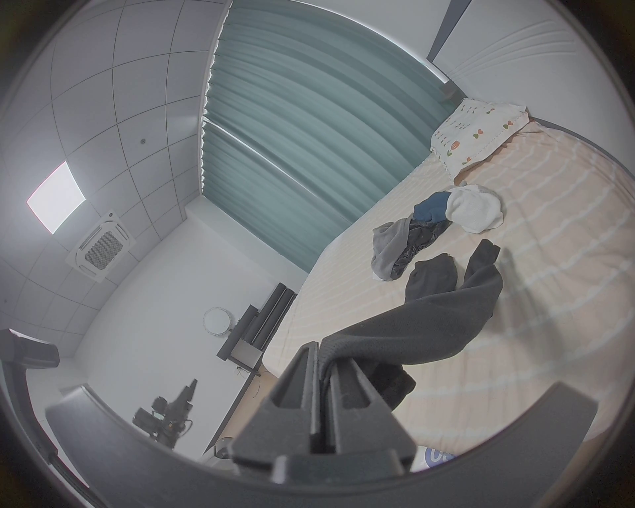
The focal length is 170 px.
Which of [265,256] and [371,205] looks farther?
[265,256]

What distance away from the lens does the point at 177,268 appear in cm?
264.4

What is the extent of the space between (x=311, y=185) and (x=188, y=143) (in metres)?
1.966

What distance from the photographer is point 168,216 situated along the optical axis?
96.66 inches

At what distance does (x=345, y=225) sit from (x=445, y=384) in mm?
2060

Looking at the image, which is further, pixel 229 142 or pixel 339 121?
pixel 229 142

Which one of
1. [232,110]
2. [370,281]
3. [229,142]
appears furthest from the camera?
[229,142]

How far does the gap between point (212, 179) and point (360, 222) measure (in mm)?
2664

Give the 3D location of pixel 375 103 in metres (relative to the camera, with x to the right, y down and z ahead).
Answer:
(0.487, -1.258, 1.102)

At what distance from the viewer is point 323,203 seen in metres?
2.077

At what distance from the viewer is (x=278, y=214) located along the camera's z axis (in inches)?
100.87

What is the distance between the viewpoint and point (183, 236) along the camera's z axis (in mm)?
2889

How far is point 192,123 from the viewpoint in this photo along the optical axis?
5.427 ft

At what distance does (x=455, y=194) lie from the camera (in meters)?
0.360

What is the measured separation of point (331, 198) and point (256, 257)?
1.825 meters

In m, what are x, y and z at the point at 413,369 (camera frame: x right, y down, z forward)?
(0.209, 0.250, 0.299)

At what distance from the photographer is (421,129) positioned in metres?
1.097

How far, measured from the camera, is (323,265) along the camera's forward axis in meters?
1.604

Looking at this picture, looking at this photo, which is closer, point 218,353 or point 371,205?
point 371,205

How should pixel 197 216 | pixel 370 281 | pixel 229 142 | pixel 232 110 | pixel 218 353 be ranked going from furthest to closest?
pixel 197 216, pixel 218 353, pixel 229 142, pixel 232 110, pixel 370 281

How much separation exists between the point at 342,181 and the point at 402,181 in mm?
759

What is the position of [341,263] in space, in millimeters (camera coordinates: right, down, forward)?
(171, 67, 1204)

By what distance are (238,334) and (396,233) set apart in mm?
2834
